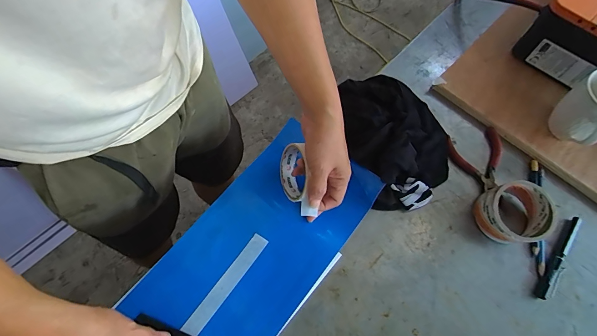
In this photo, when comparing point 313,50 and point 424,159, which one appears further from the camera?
point 424,159

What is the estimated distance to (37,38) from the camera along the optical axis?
216 millimetres

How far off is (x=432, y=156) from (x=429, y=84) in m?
0.164

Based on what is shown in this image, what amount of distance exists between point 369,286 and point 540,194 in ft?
0.899

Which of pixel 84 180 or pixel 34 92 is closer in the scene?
pixel 34 92

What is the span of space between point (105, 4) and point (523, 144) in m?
0.597

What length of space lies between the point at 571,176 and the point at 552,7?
0.267 m

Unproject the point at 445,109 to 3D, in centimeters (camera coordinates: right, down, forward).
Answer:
(26.8, -10.6, 57.4)

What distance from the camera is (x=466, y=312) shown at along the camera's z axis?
436 millimetres

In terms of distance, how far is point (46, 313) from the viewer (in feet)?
0.974

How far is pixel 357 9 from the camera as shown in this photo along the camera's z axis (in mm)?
1674

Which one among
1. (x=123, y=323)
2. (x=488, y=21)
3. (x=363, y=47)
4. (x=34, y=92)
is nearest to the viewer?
(x=34, y=92)

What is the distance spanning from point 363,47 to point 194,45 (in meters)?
1.307

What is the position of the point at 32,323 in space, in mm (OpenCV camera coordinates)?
(-242, 141, 287)

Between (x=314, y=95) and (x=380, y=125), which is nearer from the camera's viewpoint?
(x=314, y=95)

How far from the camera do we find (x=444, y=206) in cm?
50.0

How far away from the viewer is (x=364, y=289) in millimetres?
453

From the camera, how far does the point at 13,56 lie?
0.212 metres

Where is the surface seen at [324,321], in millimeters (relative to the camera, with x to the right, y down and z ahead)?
(36, 212, 437)

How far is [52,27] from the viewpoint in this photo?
218 mm

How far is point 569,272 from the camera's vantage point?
1.476 feet

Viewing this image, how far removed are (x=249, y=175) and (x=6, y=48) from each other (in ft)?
1.225

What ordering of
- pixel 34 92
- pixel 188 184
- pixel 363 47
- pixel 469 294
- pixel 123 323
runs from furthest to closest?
pixel 363 47
pixel 188 184
pixel 469 294
pixel 123 323
pixel 34 92
